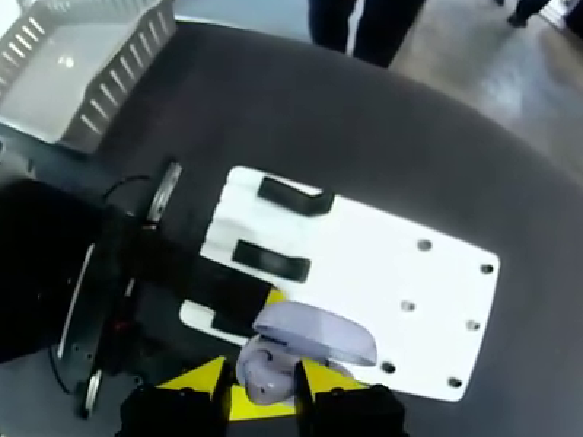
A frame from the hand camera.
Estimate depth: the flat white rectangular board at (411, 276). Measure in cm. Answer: 27.1 cm
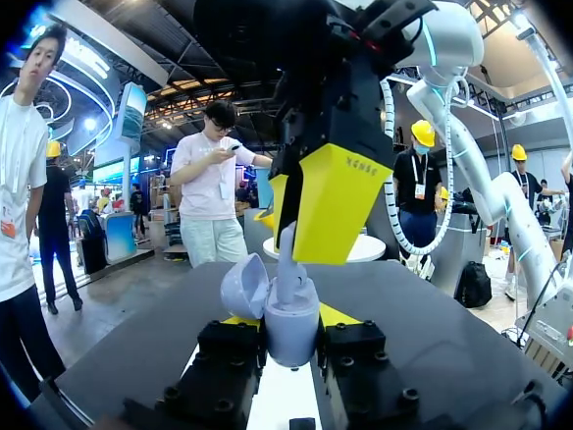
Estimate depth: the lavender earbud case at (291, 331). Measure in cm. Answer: 8.1 cm
